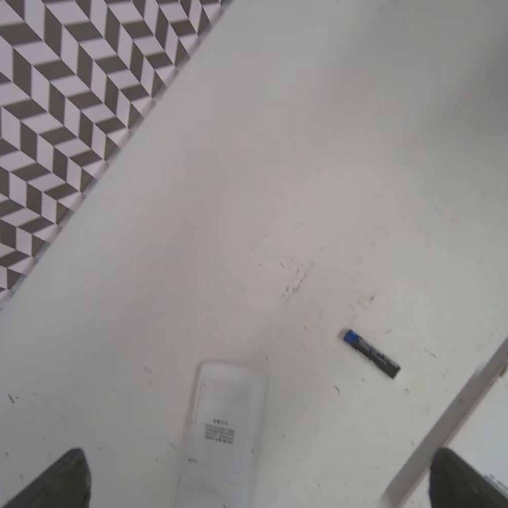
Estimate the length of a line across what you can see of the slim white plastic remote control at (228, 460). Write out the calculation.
Physical size ≈ 5.3 cm
Endpoints: (186, 453), (253, 464)
Size in pixels = √((253 − 186)² + (464 − 453)²) = 68 px
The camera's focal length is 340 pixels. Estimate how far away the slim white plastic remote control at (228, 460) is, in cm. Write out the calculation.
Depth = focal length × physical size / size in pixels = 340 × 5.3 / 68 = 26.5 cm
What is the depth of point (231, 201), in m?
0.333
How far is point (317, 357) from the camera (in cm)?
25.9
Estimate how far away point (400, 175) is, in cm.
27.9
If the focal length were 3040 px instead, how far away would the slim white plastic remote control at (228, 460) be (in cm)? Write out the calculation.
Depth = focal length × physical size / size in pixels = 3040 × 5.3 / 68 = 236.9 cm
